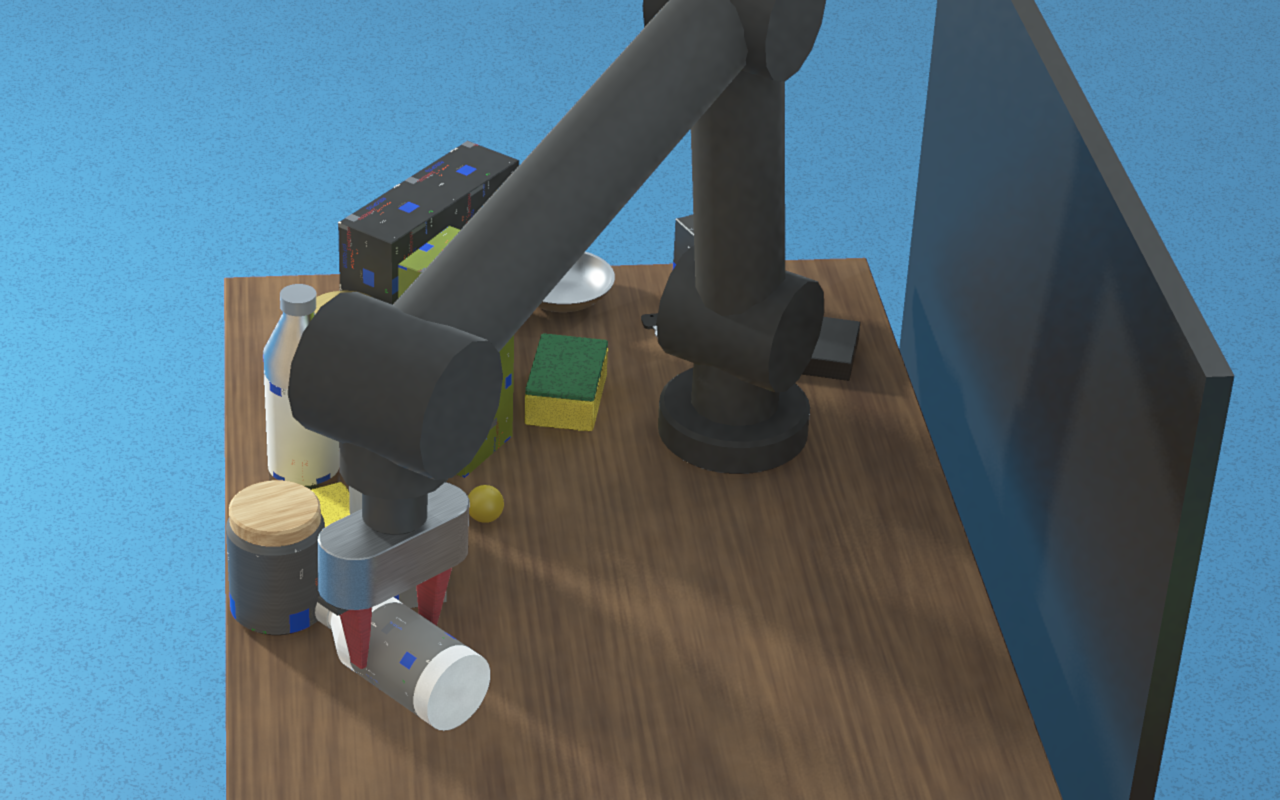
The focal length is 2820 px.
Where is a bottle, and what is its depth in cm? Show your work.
Location: (417, 664)
Endpoints: (376, 686), (423, 618)
Size in pixels = sqrt((423 - 376)^2 + (686 - 618)^2) = 83 px
Actual size ≈ 6.0 cm
Depth = focal length * actual size / size in pixels = 2820 * 6.0 / 83 = 203.9 cm
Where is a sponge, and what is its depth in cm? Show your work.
Location: (566, 382)
Endpoints: (528, 378), (603, 386)
Size in pixels = sqrt((603 - 528)^2 + (386 - 378)^2) = 75 px
Actual size ≈ 6.7 cm
Depth = focal length * actual size / size in pixels = 2820 * 6.7 / 75 = 251.9 cm
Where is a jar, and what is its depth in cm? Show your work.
Location: (274, 557)
Endpoints: (275, 481), (275, 634)
Size in pixels = 634 - 481 = 153 px
Actual size ≈ 12.2 cm
Depth = focal length * actual size / size in pixels = 2820 * 12.2 / 153 = 224.9 cm
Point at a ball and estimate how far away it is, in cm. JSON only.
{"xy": [485, 503], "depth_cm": 238.1}
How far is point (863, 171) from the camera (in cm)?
440.5
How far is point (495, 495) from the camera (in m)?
2.386
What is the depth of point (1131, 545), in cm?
209.8
